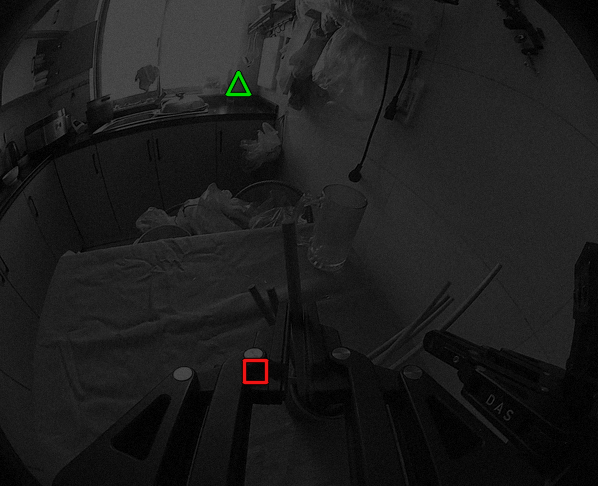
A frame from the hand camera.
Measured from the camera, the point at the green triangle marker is 51.8 in away.
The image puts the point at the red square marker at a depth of 2.8 in.
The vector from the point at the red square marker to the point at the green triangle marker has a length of 71.0 in.
